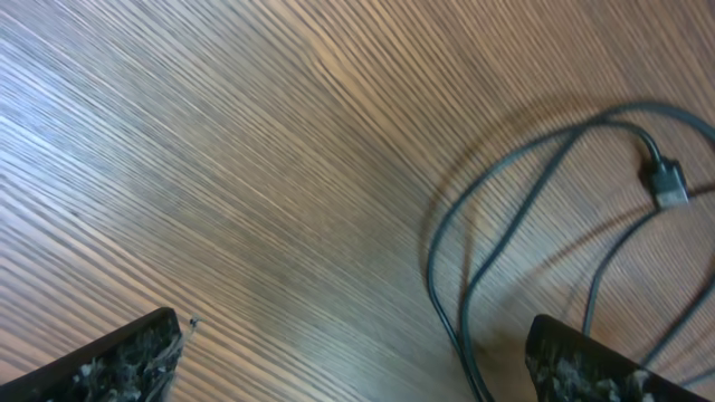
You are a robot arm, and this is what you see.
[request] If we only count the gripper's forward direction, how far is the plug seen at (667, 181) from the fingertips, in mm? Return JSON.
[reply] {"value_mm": 98}
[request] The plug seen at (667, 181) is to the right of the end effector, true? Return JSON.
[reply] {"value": true}
